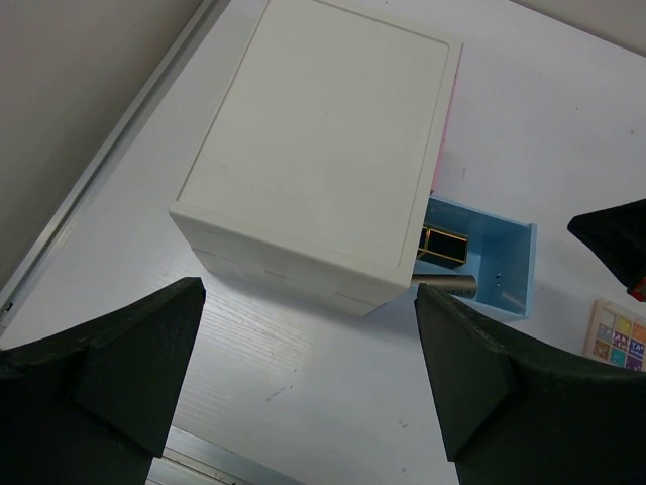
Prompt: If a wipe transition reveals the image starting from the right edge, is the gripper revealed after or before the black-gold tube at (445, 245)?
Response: after

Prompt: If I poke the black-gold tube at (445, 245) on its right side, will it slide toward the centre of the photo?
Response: yes

